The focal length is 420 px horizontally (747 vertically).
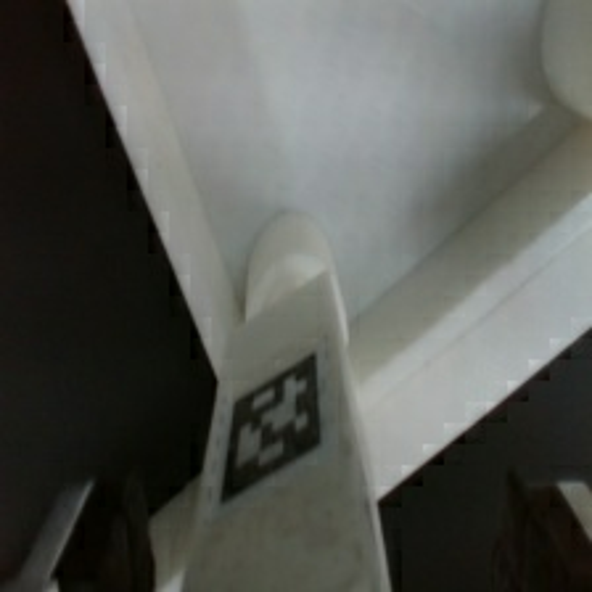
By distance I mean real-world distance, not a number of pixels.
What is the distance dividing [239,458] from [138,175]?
0.059 m

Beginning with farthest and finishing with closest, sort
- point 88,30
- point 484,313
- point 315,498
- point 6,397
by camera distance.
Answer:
point 6,397 > point 484,313 > point 88,30 > point 315,498

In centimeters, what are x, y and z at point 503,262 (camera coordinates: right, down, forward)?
(6.6, -0.5, 13.6)

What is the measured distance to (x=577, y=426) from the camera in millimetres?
185

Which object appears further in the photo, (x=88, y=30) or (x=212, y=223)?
(x=212, y=223)

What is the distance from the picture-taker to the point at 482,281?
0.137 metres

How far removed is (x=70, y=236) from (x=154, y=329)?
34mm

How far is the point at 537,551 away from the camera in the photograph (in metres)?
0.074

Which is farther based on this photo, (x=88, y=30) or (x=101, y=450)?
(x=101, y=450)

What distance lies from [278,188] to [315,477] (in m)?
0.085

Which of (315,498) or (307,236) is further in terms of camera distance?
(307,236)

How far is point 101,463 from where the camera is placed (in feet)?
0.562

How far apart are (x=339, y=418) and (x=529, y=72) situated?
0.115 meters

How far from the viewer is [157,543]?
0.552 ft

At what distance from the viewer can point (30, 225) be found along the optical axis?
0.148 meters

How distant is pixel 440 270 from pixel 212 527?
0.103 m

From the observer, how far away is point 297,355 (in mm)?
100

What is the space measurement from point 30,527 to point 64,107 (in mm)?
103

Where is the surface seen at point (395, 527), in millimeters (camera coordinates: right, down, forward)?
(43, 60, 189)

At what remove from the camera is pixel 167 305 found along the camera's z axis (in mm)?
158

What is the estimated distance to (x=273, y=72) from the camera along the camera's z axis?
0.464ft

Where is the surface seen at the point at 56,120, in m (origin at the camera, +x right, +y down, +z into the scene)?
(-0.082, -0.032, 0.140)

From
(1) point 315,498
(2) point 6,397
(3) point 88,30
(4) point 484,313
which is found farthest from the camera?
(2) point 6,397
